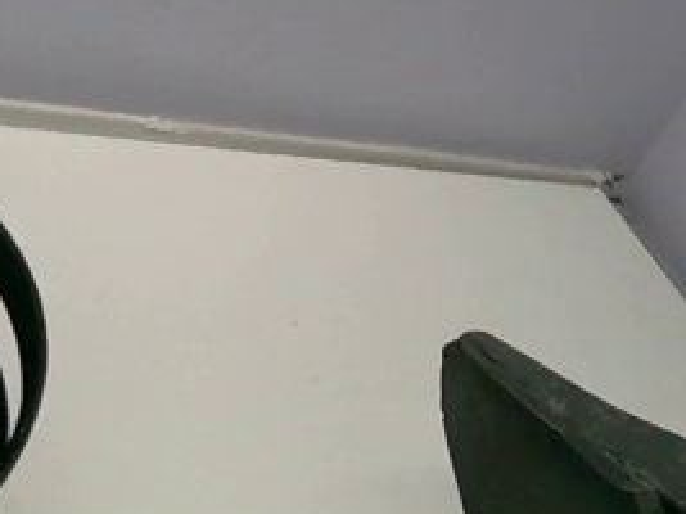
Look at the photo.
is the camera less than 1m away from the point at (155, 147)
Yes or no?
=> Yes
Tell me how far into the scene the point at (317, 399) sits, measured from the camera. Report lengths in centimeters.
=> The camera is separated from the point at (317, 399) by 69.4cm.
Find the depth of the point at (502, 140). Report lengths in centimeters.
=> The distance between the lens and the point at (502, 140) is 104.7cm.
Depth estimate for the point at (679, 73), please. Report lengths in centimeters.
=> In camera coordinates, the point at (679, 73) has a depth of 106.5cm.
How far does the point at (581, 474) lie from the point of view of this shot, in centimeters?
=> In this image, the depth of the point at (581, 474) is roughly 9.8cm.
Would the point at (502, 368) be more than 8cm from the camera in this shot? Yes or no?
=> Yes
